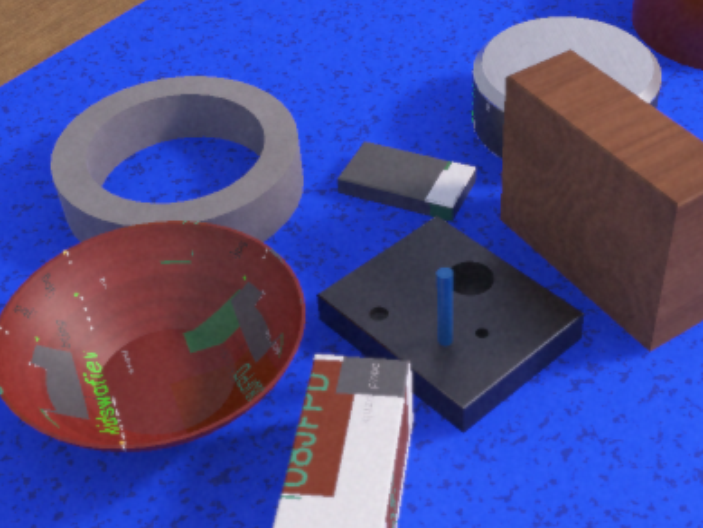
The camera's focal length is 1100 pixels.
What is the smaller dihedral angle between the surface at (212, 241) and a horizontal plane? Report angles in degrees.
58 deg
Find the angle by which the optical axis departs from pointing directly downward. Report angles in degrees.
47 deg
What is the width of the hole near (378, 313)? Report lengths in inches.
0.3 inches
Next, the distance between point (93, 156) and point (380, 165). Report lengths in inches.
4.9 inches
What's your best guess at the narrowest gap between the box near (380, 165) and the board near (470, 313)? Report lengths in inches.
0.5 inches
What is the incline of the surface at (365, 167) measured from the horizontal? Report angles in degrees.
0 deg
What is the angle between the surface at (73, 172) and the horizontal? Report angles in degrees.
0 deg
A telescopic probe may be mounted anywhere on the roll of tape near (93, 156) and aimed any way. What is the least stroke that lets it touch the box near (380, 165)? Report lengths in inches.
0.6 inches
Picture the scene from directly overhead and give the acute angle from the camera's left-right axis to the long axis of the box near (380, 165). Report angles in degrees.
25 deg
